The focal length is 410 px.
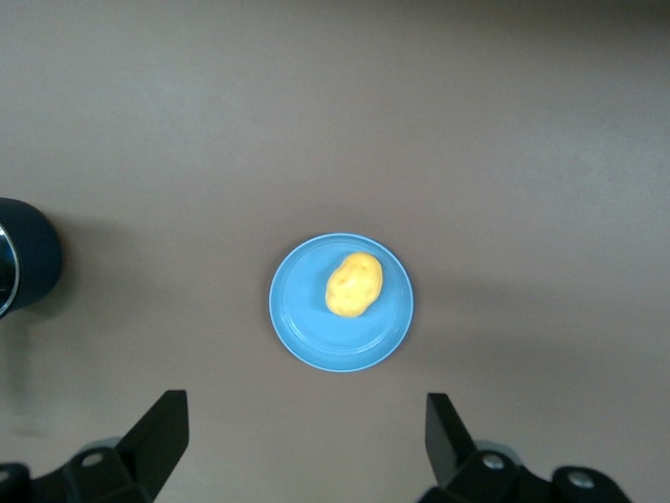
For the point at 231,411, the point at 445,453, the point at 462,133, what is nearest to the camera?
the point at 445,453

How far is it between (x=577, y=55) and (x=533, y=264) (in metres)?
0.277

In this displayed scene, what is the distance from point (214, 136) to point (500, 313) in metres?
0.470

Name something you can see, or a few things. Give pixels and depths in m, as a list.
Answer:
- potato (354, 282): 0.523 m

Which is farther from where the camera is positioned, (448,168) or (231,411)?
(231,411)

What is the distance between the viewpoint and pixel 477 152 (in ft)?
1.771

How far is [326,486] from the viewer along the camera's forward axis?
0.630 meters

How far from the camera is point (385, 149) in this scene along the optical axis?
1.783 ft

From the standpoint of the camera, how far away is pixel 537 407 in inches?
23.51

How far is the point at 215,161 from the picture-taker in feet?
1.815

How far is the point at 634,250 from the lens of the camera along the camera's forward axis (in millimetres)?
555

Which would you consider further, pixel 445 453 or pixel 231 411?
pixel 231 411

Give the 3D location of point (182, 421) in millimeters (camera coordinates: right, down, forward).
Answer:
(-56, 61, 145)

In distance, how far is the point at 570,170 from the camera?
1.772ft

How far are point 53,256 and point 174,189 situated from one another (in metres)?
0.195

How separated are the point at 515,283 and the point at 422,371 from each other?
183mm

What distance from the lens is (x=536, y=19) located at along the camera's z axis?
0.510 m

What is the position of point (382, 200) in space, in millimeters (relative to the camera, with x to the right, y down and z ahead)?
(61, -72, 555)
